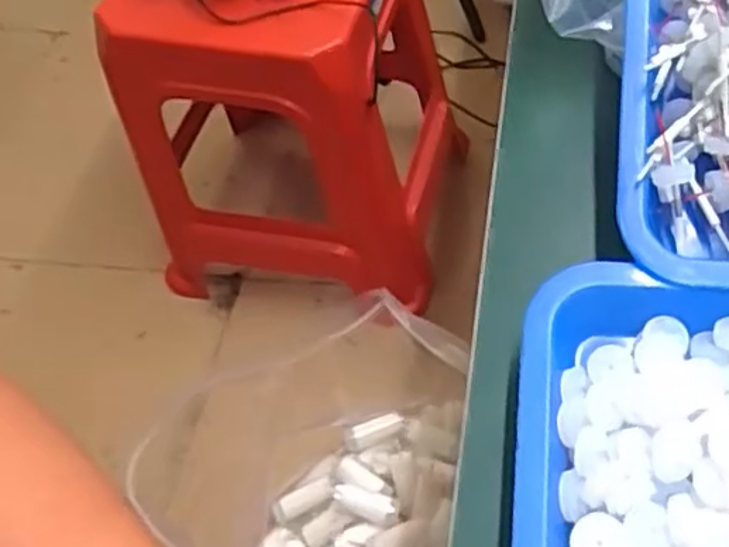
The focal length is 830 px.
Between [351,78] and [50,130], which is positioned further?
[50,130]

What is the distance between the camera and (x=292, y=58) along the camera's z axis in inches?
36.42

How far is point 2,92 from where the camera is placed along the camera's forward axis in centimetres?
167.2

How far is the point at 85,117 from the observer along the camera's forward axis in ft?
5.22

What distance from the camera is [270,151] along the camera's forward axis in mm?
1476

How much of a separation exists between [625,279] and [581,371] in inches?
1.84

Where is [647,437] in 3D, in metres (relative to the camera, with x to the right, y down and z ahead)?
(0.117, 0.068, 0.330)

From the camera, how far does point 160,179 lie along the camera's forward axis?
112.6 centimetres

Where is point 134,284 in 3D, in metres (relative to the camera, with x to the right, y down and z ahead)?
(-0.336, 0.011, 1.376)

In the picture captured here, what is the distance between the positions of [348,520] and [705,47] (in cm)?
46.5

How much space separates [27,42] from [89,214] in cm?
48.8

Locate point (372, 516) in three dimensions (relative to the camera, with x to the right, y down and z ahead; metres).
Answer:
(0.012, 0.187, 0.668)

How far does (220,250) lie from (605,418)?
89.7cm

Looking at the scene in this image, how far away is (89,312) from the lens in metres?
1.39

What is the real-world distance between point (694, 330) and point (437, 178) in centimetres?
94.5

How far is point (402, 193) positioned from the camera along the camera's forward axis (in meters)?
1.16

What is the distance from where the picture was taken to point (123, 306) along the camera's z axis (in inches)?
54.10

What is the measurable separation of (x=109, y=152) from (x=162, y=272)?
25.5cm

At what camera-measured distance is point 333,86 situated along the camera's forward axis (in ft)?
3.21
